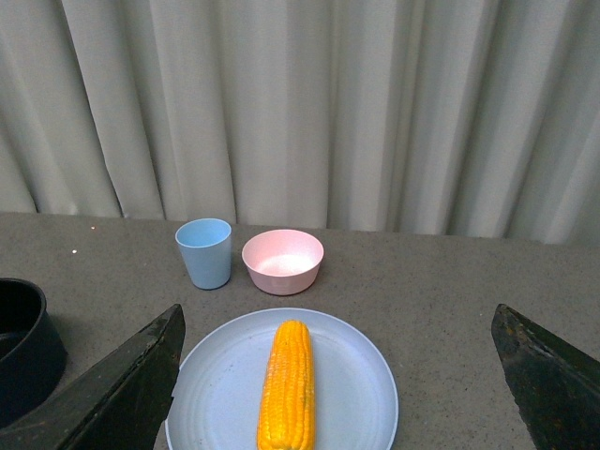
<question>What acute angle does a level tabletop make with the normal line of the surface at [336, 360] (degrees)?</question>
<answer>84 degrees</answer>
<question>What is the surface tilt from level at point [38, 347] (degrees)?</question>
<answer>88 degrees</answer>
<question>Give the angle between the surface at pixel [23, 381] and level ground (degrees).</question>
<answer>84 degrees</answer>
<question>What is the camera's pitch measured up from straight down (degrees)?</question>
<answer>61 degrees</answer>
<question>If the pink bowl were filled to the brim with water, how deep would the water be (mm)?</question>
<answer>42 mm</answer>
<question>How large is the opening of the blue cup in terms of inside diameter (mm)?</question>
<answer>75 mm</answer>
